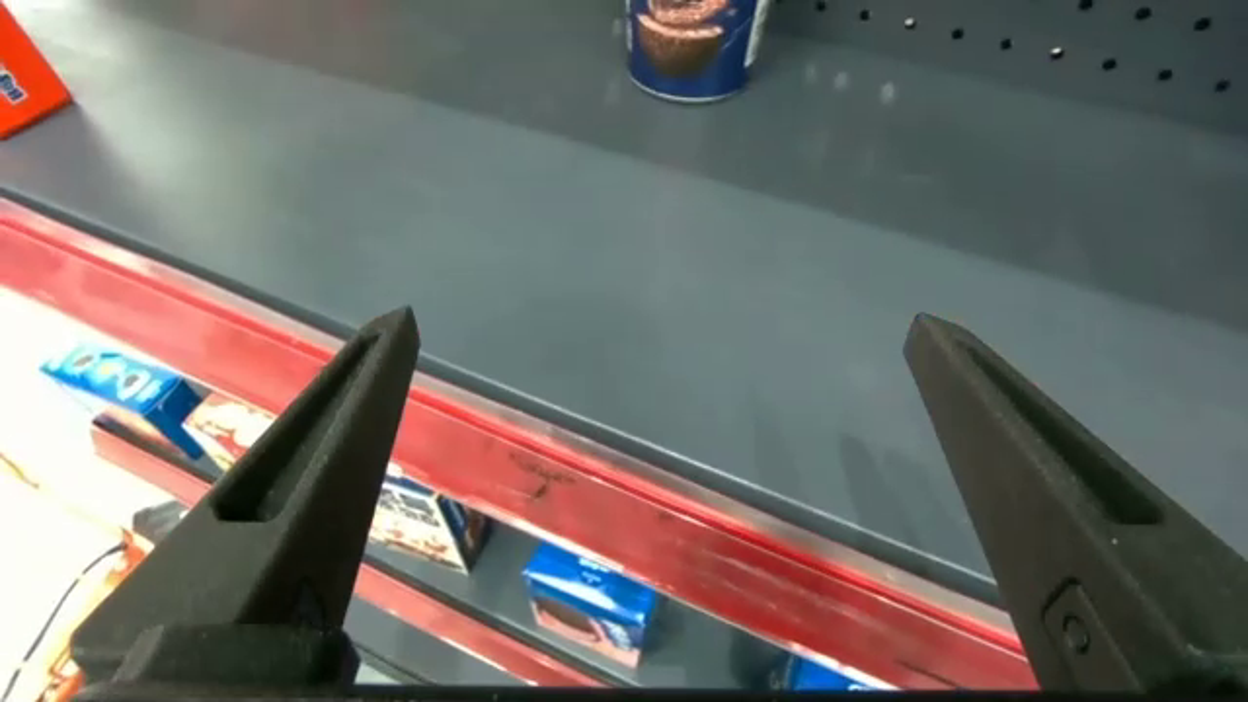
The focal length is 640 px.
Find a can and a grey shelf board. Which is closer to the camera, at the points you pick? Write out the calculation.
Can: pixel (691, 38), depth ≈ 29.1 cm
Grey shelf board: pixel (669, 262), depth ≈ 24.5 cm
Depths: 24.5 < 29.1
Answer: grey shelf board
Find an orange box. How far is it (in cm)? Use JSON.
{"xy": [32, 75], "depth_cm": 29.6}
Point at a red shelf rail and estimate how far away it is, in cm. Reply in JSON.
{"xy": [829, 603], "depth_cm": 18.4}
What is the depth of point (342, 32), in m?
0.348
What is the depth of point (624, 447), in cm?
20.2
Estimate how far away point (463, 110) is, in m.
0.304
